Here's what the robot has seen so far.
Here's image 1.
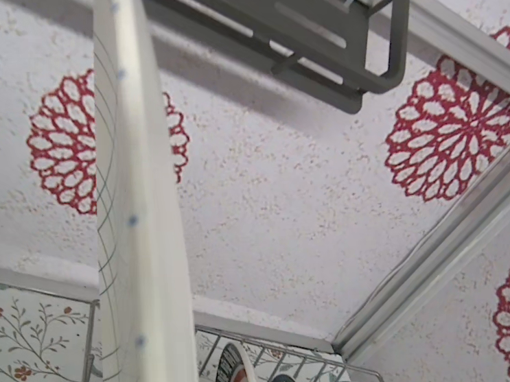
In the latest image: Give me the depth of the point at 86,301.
About 54.7 cm.
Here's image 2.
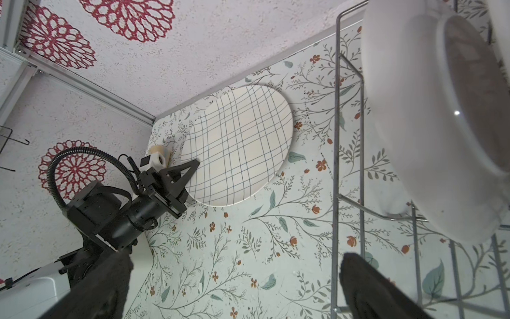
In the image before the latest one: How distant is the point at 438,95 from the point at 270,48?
Around 26.6 cm.
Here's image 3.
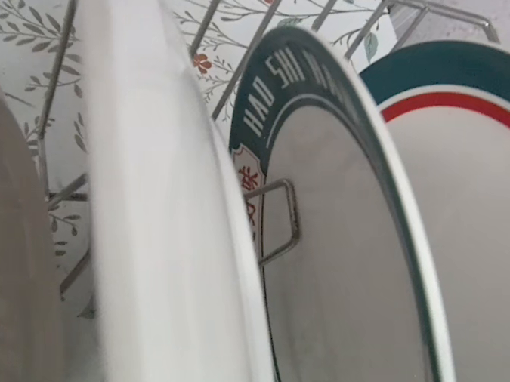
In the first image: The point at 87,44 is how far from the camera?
It's about 42.6 cm away.
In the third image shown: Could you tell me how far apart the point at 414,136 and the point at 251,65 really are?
Roughly 7.5 cm.
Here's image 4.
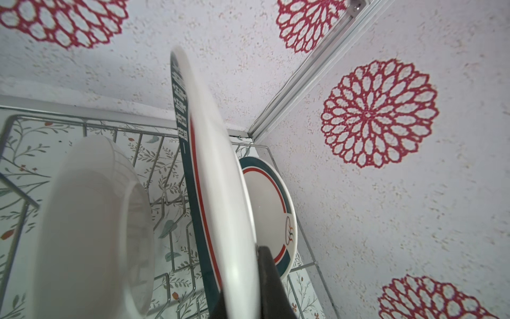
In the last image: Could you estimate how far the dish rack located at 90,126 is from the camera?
31.9 cm, roughly.
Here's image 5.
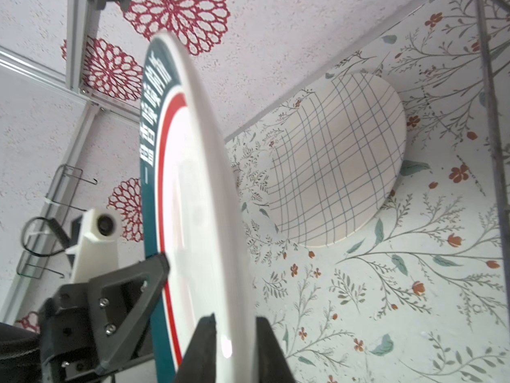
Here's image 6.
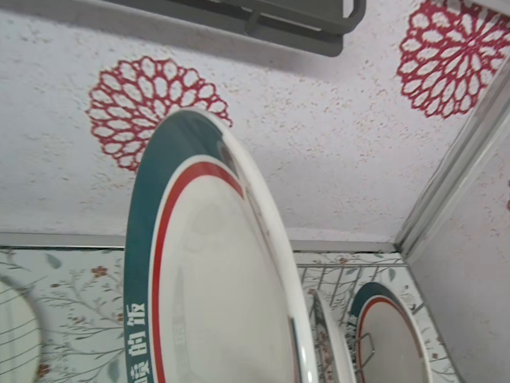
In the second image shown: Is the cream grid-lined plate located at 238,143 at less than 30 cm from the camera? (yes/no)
no
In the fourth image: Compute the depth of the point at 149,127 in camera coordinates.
About 39.3 cm.
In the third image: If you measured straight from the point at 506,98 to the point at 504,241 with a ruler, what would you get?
They're about 4.7 cm apart.
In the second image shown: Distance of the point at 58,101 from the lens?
The depth is 60.6 cm.
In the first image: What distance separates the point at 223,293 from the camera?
Depth: 65.3 cm.
